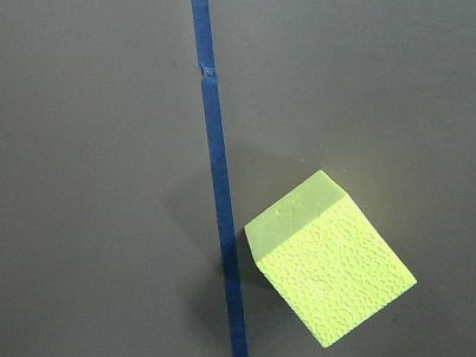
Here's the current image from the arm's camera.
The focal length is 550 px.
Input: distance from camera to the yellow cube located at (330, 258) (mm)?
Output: 279 mm
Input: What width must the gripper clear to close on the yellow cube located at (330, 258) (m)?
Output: 0.082 m
